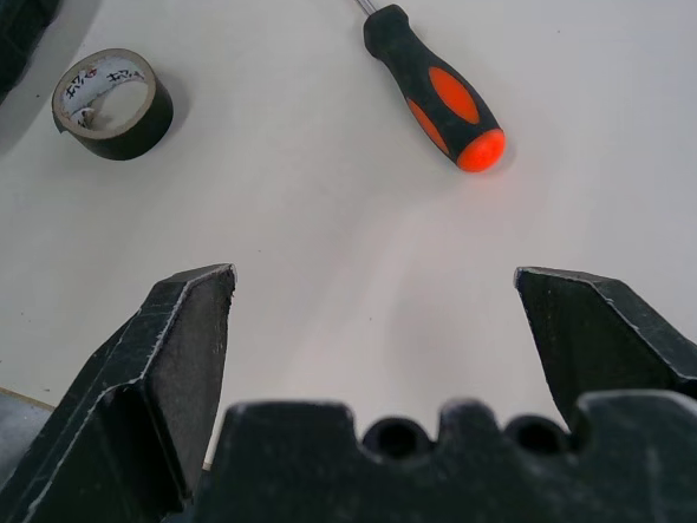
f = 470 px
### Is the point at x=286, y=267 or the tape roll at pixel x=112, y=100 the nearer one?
point at x=286, y=267

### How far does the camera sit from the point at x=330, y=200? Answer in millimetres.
217

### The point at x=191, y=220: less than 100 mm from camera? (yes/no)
No

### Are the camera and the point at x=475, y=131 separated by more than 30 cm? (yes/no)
No

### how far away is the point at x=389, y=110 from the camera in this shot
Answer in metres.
0.228

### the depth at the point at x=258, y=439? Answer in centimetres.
5.1

